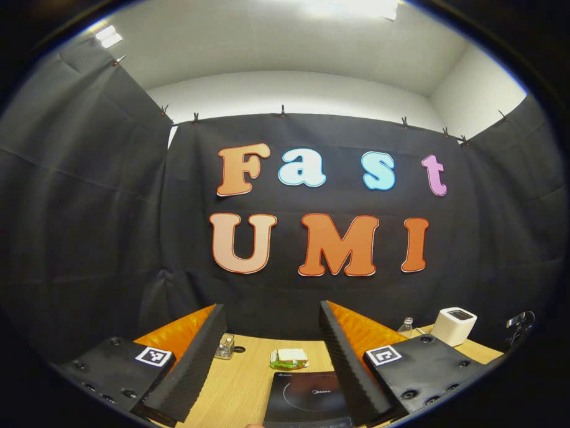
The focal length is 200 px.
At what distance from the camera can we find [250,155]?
92.2 cm

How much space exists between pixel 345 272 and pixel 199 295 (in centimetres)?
70.3

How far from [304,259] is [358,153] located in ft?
2.018

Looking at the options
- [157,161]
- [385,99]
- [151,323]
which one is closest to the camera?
[151,323]

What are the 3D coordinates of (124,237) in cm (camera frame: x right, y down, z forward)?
(-61.6, 10.5, 58.1)

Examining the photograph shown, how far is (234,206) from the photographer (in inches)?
35.24

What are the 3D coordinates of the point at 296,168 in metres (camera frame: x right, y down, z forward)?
(0.057, -0.235, 0.892)

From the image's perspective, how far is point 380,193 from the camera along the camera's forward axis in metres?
0.831

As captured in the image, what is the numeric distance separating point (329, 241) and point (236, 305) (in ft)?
1.763

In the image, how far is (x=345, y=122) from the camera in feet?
2.981

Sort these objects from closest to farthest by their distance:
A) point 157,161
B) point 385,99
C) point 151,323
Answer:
point 151,323
point 157,161
point 385,99

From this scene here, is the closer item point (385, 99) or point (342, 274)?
point (342, 274)

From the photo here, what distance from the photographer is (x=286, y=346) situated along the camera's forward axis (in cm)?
66.4

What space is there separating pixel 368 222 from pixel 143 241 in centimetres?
98.9

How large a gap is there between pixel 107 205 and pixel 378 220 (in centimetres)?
109.7

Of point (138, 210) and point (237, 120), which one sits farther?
point (237, 120)

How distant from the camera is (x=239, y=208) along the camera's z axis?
89.0cm

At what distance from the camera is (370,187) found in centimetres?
84.2

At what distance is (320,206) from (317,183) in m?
0.119

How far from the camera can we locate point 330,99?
158.7cm

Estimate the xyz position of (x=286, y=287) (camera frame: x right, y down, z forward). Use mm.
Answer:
(10, 360, 812)

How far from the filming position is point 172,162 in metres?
0.917
